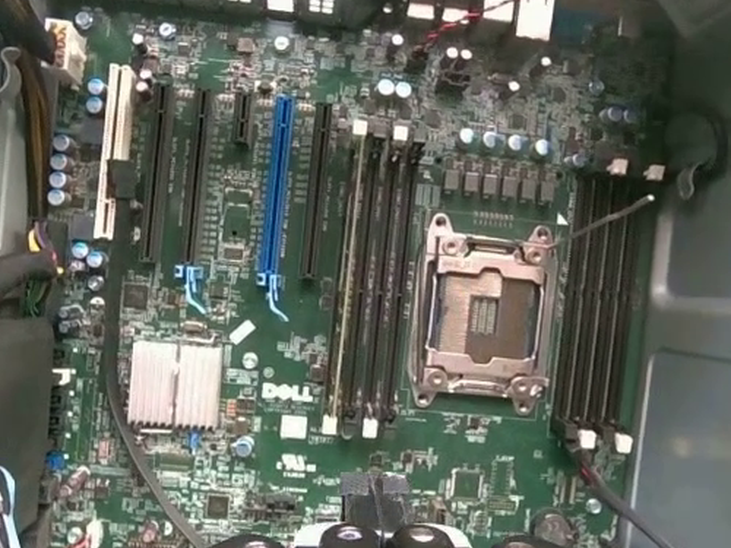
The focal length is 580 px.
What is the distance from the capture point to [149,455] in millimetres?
286

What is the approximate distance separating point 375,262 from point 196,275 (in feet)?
0.299

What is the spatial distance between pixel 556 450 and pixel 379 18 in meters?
0.249

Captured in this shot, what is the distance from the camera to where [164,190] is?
287 millimetres

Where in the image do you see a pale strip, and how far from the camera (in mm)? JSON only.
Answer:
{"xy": [342, 290], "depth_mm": 297}

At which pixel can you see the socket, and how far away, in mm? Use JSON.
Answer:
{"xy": [484, 311], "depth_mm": 307}

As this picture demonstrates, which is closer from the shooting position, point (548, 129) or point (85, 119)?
point (85, 119)

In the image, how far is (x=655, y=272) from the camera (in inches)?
12.58

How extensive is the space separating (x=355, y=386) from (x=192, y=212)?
12.1cm

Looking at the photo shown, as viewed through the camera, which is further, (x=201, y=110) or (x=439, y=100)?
(x=439, y=100)

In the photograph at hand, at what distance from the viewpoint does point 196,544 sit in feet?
0.924

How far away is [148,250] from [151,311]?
32 millimetres

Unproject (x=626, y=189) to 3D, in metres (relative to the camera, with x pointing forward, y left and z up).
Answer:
(0.316, -0.139, 0.045)

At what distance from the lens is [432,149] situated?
12.12 inches

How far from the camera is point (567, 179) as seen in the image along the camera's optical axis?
316mm

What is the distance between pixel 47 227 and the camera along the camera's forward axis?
261mm

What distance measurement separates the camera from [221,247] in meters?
0.294

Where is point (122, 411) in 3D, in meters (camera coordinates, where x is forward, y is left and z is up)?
(0.281, 0.123, -0.069)
